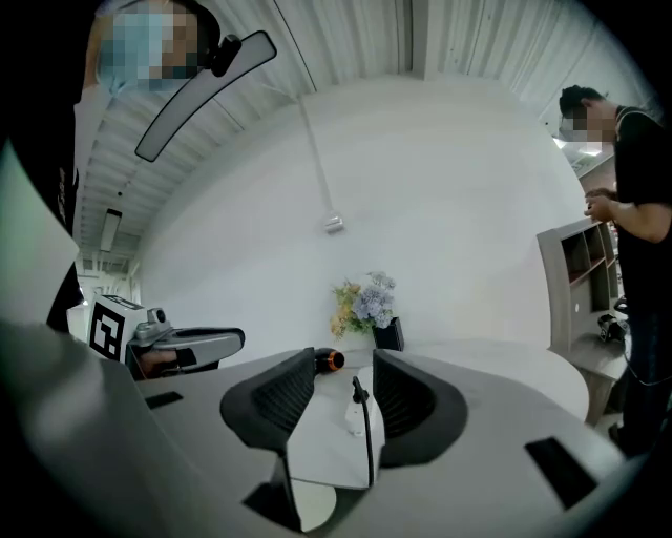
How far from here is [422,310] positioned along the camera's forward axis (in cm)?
60.7

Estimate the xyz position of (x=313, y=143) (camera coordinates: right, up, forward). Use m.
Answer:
(-0.153, 0.775, 0.824)

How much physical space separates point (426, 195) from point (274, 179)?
33.73 inches

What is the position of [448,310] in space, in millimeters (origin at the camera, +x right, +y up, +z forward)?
(467, -176, 580)

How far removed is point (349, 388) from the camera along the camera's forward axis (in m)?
0.39

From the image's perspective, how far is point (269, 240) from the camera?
32.24 inches

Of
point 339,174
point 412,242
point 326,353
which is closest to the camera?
point 326,353

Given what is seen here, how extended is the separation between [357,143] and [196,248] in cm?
135.2

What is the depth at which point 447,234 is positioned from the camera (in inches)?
23.98

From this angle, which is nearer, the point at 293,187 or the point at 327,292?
the point at 327,292

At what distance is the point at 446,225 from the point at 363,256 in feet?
1.32

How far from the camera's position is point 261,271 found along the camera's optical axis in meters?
0.81

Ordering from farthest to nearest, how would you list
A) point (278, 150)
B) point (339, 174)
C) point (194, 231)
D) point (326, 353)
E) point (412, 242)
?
point (194, 231) > point (278, 150) > point (339, 174) > point (412, 242) > point (326, 353)

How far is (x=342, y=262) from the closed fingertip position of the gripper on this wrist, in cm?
60.8

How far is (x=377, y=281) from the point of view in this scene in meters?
0.49

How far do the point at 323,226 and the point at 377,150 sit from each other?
0.52m

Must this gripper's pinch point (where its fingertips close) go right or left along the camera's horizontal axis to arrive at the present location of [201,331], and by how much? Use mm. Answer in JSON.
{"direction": "left", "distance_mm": 195}

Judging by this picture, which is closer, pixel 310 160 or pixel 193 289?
pixel 310 160

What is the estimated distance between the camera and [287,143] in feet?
2.88

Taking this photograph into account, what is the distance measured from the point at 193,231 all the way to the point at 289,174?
3.141ft

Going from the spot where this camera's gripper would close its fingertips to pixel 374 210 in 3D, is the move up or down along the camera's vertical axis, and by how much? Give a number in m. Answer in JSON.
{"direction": "up", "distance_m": 0.321}

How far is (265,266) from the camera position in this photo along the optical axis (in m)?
0.81

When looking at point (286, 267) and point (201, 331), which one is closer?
point (201, 331)

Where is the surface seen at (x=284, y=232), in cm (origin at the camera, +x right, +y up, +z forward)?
(-28.5, 19.0, 79.8)

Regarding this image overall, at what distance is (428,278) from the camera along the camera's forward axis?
2.011ft

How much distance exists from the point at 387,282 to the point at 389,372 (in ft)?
1.33

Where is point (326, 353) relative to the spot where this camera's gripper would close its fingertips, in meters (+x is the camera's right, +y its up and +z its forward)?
(-0.033, -0.224, 0.374)
